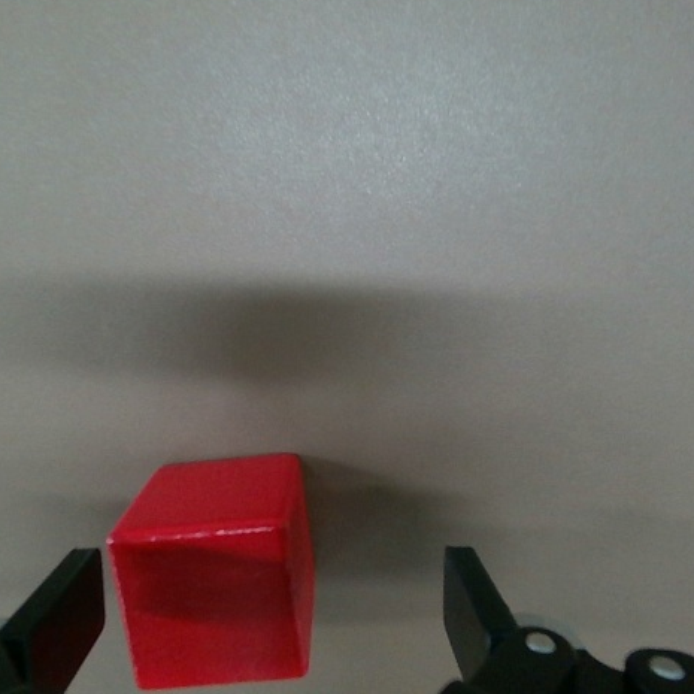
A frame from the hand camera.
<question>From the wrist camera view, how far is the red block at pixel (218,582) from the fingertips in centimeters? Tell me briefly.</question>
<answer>2.1 cm from the fingertips.</answer>
